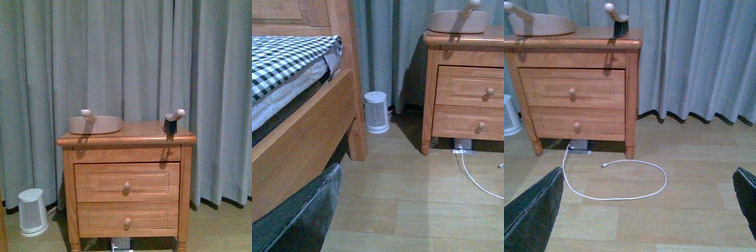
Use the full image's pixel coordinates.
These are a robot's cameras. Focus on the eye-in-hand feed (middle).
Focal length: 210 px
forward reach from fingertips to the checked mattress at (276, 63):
30.0cm
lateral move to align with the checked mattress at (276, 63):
23.9cm left
